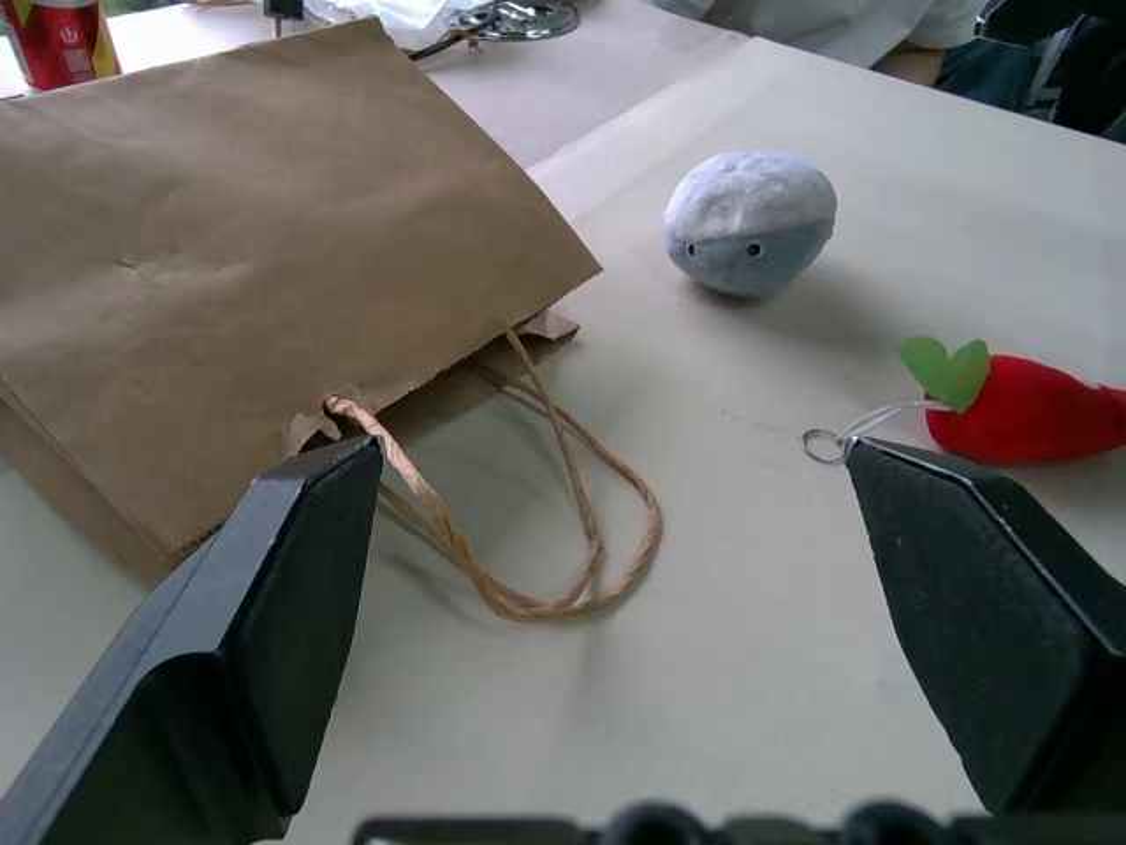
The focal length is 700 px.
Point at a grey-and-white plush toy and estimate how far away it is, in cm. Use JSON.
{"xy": [748, 219], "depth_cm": 31.5}
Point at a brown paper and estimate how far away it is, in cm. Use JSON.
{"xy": [243, 233], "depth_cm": 22.5}
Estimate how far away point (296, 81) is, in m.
0.260
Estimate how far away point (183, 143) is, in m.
0.230
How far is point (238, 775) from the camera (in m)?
0.067
